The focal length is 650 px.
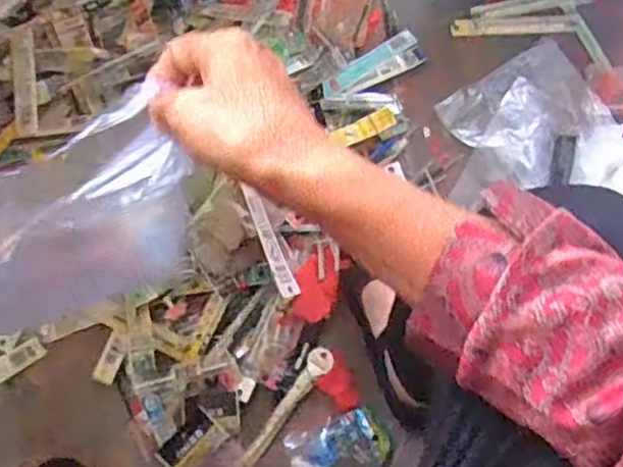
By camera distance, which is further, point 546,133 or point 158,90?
point 546,133

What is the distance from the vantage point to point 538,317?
0.260m

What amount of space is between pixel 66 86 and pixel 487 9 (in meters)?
0.562

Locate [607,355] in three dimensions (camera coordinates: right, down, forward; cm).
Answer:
(11.8, 4.8, 25.3)

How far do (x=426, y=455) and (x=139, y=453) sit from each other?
1.023ft

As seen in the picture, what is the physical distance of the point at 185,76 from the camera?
0.339 metres

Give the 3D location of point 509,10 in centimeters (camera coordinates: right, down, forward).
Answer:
(27.2, -30.7, 88.1)

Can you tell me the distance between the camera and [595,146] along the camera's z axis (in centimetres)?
77.2

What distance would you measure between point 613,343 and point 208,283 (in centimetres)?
55.0

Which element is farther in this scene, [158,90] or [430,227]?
[158,90]

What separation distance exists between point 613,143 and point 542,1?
238 mm

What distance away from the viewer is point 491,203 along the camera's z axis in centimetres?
27.5

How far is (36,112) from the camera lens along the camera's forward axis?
0.784 meters

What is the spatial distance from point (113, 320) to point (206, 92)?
1.639 ft

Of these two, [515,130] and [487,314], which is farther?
[515,130]

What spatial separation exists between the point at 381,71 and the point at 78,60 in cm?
38.0

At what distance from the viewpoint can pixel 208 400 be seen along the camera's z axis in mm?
717

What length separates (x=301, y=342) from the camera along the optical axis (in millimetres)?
742

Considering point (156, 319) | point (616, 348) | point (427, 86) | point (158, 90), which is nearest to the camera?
point (616, 348)

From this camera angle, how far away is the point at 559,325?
25.8cm

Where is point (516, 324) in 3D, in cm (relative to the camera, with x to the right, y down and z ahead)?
(8.4, 3.8, 26.3)

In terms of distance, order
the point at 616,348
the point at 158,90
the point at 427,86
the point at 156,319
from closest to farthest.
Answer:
the point at 616,348 < the point at 158,90 < the point at 156,319 < the point at 427,86

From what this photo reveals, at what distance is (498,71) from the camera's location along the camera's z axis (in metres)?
0.843
